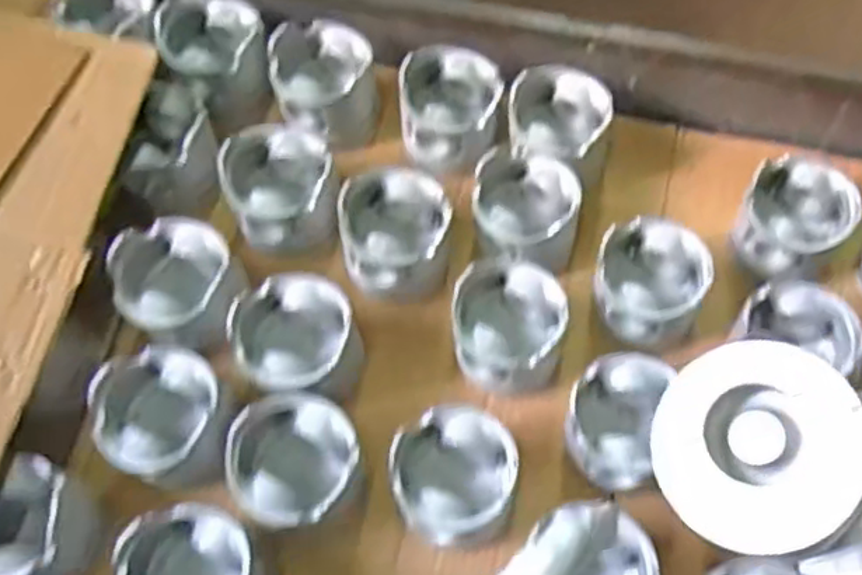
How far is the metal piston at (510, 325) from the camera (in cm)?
70.9
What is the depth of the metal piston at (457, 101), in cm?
79.1
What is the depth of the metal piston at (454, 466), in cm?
65.0
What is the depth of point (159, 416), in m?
0.625
